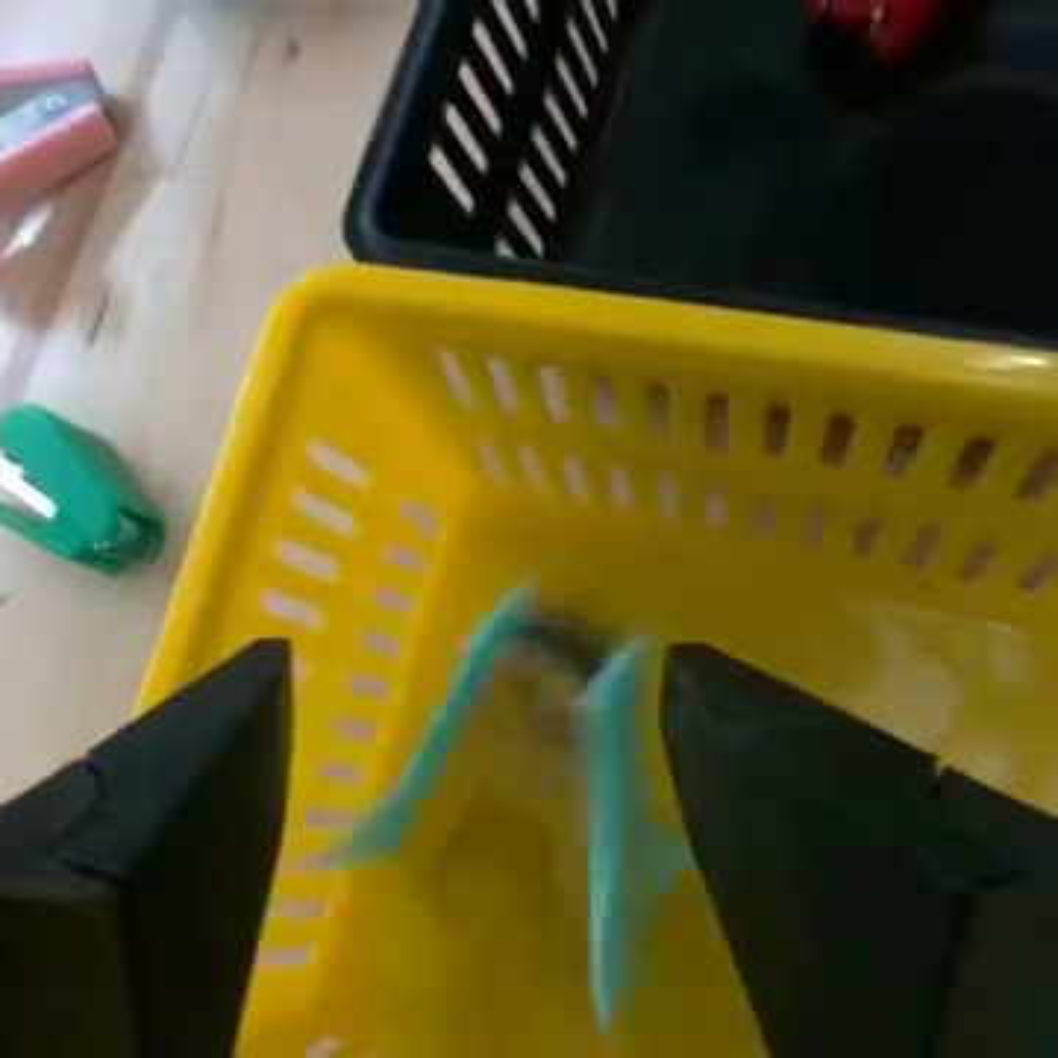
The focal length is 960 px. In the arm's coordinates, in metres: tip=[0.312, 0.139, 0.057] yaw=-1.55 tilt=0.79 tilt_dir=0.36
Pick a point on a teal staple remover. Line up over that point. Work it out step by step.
Teal staple remover: at (615, 806)
Where the gripper would land: (571, 764)
Offset right in the image ≈ 0.007 m
Offset up in the image ≈ -0.008 m
Image right, in the arm's axes = (cos(yaw), sin(yaw)) = (cos(-1.55), sin(-1.55)) = (0.021, -1.000)
Image up, in the arm's axes = (-sin(yaw), cos(yaw)) = (1.000, 0.021)
Move = offset right * image right + offset up * image up = 0.007 * (0.021, -1.000) + (-0.008) * (1.000, 0.021) = (-0.008, -0.007) m
New position = tip + move = (0.312, 0.139) + (-0.008, -0.007) = (0.304, 0.132) m
Distance to move = sqrt((-0.008)^2 + (-0.007)^2) = 0.011 m
Already lined up (within 0.02 m)? 0.011 < 0.02, so yes
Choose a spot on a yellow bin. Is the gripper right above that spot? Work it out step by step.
Yellow bin: at (988, 559)
Where the gripper would land: (571, 764)
Offset right in the image ≈ 0.060 m
Offset up in the image ≈ 0.020 m
Image right, in the arm's axes = (cos(yaw), sin(yaw)) = (cos(-1.55), sin(-1.55)) = (0.021, -1.000)
Image up, in the arm's axes = (-sin(yaw), cos(yaw)) = (1.000, 0.021)
Move = offset right * image right + offset up * image up = 0.060 * (0.021, -1.000) + 0.020 * (1.000, 0.021) = (0.021, -0.060) m
New position = tip + move = (0.312, 0.139) + (0.021, -0.060) = (0.333, 0.079) m
Distance to move = sqrt(0.021^2 + (-0.060)^2) = 0.064 m
Lined up (within 0.02 m)? 0.064 >= 0.02, so no
